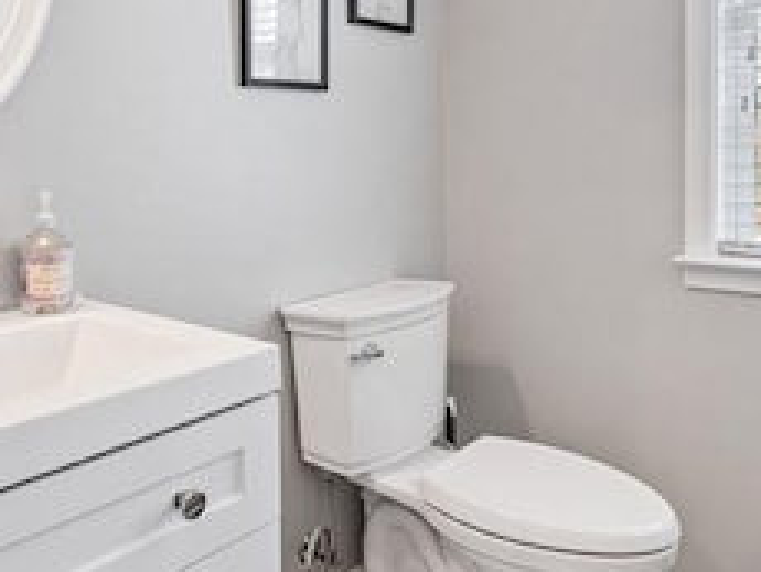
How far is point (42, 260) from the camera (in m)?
1.255
